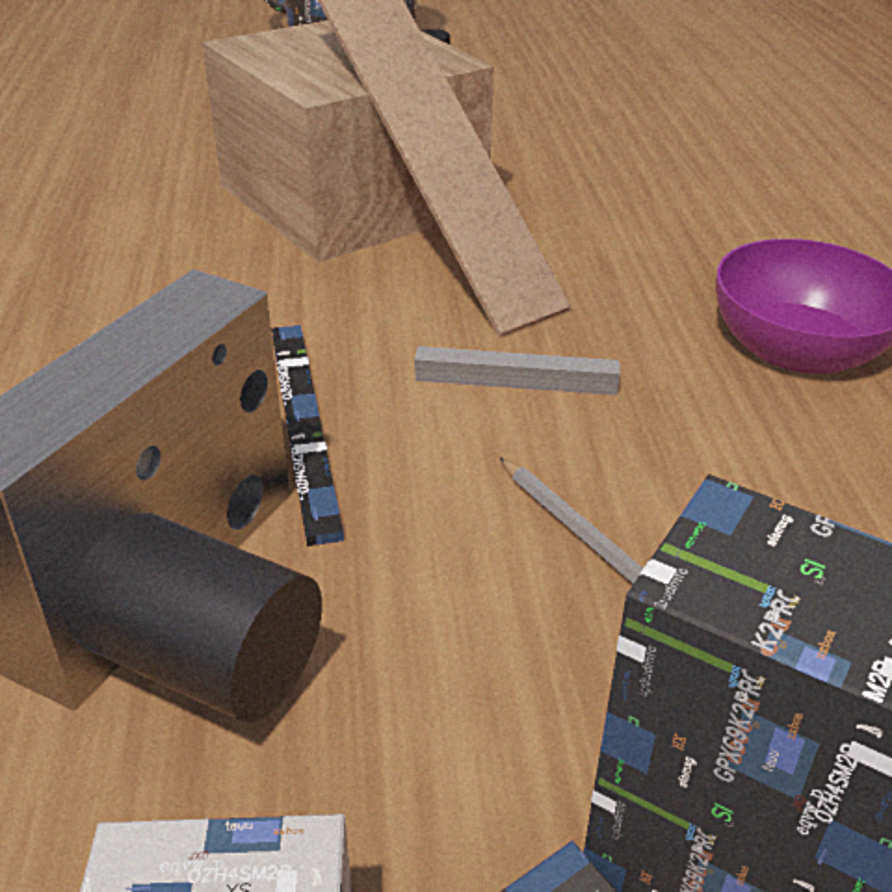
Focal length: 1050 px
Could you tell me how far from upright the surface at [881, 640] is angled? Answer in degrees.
90
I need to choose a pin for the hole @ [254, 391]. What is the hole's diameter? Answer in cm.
1.5
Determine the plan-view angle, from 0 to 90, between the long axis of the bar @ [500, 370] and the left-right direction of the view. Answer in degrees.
6
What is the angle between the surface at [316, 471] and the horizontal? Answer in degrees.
0
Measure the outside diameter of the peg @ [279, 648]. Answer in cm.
4.5
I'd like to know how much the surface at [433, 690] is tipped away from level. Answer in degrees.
0
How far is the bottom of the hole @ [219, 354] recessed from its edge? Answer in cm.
0.3
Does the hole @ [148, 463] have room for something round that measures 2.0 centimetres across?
no
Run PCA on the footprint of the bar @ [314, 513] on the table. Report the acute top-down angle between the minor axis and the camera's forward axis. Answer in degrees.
78
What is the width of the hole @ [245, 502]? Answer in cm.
2.1
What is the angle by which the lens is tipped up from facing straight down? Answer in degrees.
51
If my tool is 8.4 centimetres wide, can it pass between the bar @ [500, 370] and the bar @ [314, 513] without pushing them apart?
no
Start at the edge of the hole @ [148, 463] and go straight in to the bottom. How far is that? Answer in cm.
0.3
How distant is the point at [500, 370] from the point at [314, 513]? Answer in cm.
11.4
